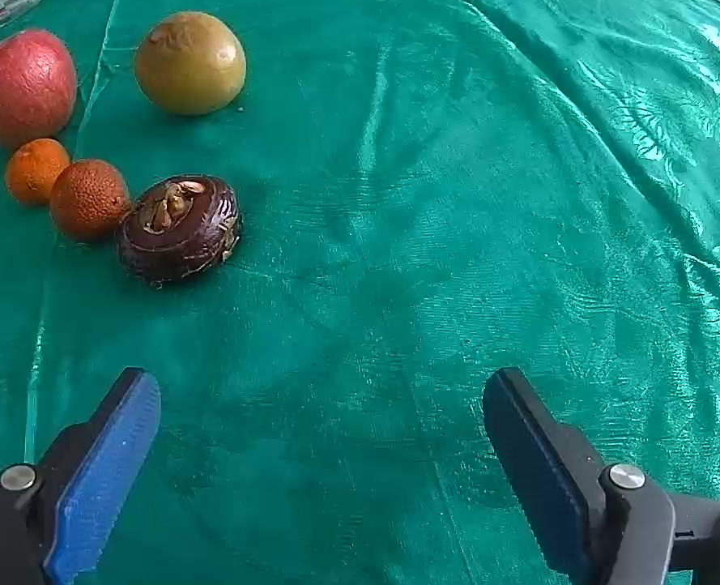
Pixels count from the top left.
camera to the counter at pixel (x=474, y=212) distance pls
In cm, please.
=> roughly 17.4 centimetres
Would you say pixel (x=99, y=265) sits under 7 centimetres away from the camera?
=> no
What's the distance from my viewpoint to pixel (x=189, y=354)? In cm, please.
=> roughly 14.9 centimetres
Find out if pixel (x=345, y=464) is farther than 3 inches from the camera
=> yes
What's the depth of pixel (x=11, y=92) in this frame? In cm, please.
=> roughly 18.5 centimetres
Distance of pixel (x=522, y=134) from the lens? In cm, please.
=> roughly 19.8 centimetres
